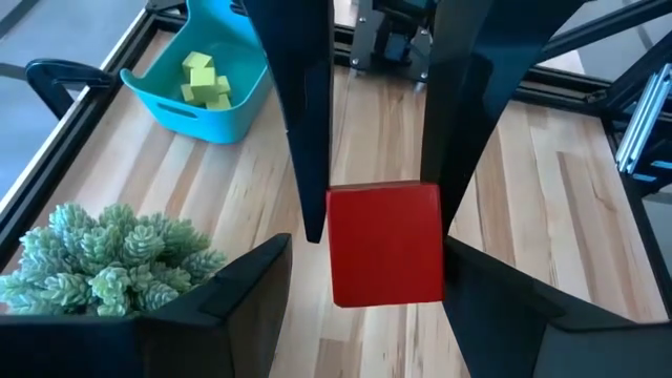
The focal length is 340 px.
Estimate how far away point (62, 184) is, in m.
0.383
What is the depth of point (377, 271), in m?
0.091
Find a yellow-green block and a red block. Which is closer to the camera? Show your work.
Yellow-green block: at (204, 77), depth ~ 44.2 cm
Red block: at (383, 215), depth ~ 8.9 cm
Depths: 8.9 < 44.2
Closer: red block
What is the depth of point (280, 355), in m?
0.329
